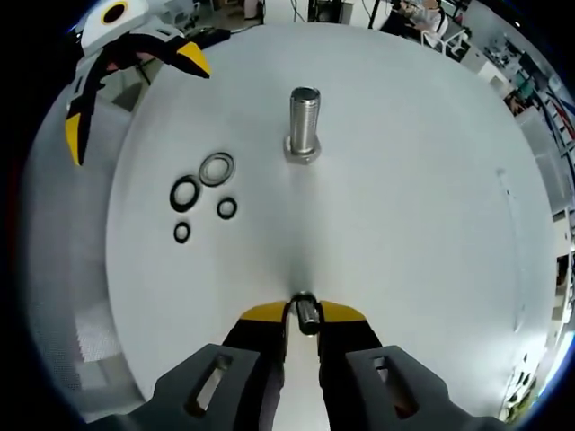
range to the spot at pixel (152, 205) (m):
0.151
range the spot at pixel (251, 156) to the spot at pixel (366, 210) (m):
0.111
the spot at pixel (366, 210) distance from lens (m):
0.151
